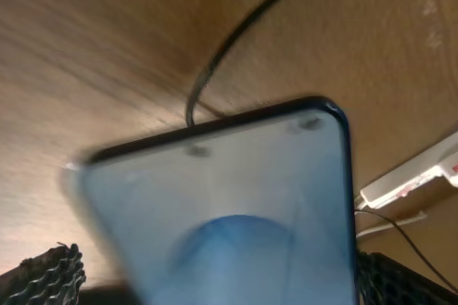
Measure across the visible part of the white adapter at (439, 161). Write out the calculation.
True span ~ 5.7 cm
Edge pixels: (431, 147), (455, 186)
Span in the image = sqrt((455 - 431)**2 + (186 - 147)**2) = 46 px
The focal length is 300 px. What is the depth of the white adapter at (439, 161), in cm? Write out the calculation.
Depth = focal length * true span / span in the image = 300 * 5.7 / 46 = 37.2 cm
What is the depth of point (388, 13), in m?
0.191
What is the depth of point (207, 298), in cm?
10.3
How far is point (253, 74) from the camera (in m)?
0.196
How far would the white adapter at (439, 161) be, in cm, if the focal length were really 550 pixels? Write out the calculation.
Depth = focal length * true span / span in the image = 550 * 5.7 / 46 = 68.2 cm
